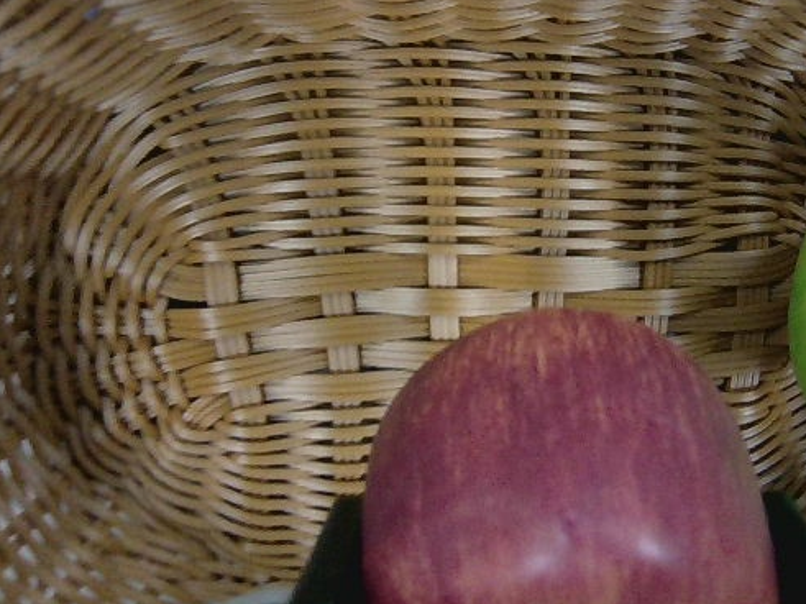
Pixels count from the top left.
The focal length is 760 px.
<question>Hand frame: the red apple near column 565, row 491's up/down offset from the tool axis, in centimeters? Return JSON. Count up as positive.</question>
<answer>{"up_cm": 2.6}</answer>
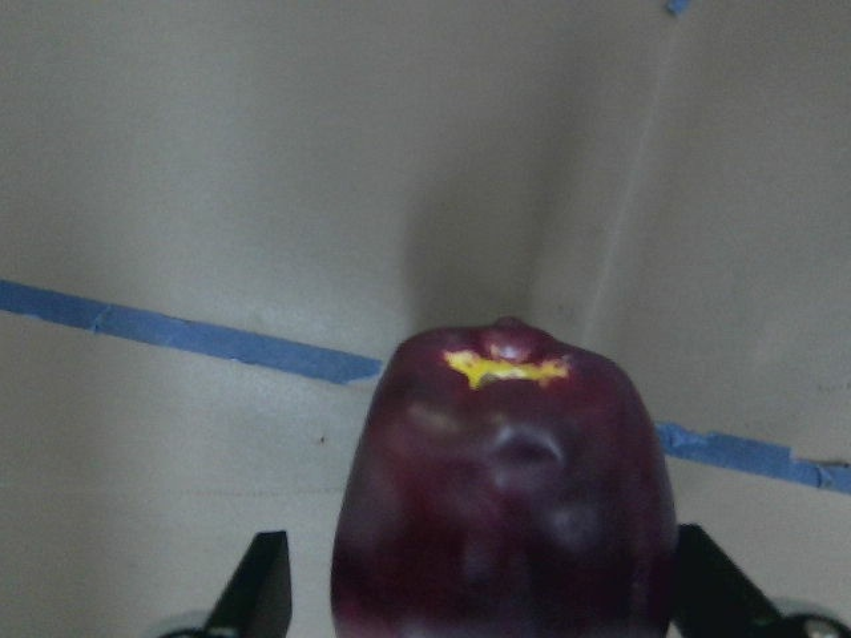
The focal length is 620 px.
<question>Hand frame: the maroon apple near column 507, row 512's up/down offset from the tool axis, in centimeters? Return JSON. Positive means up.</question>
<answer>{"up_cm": 2.4}</answer>
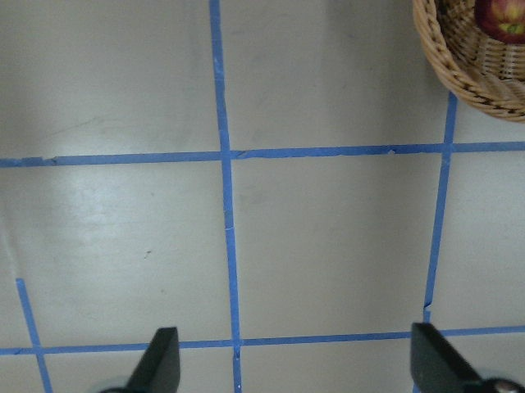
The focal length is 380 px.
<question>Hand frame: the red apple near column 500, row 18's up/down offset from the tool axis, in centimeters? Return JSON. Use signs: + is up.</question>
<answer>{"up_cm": 19.9}</answer>
